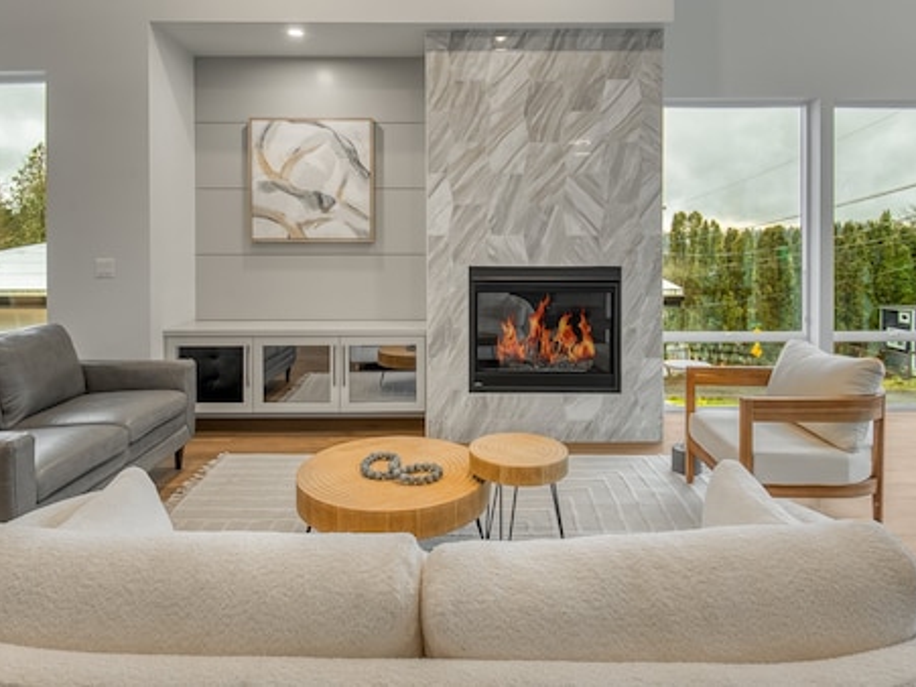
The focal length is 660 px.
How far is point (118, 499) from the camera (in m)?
1.25
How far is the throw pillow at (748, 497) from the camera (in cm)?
123.2
